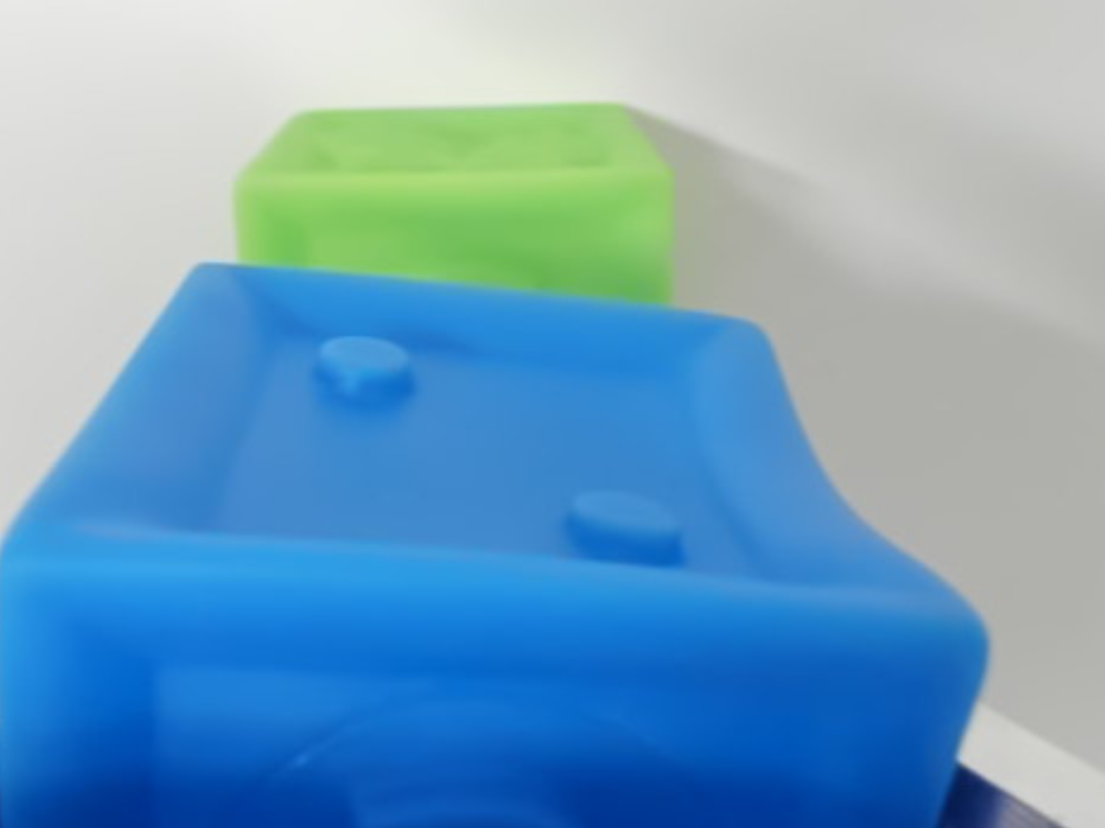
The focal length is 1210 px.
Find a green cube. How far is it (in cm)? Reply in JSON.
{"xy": [547, 199], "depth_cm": 13.7}
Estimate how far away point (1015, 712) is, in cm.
21.8
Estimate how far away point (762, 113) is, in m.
0.19
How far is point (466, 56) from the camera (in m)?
0.19
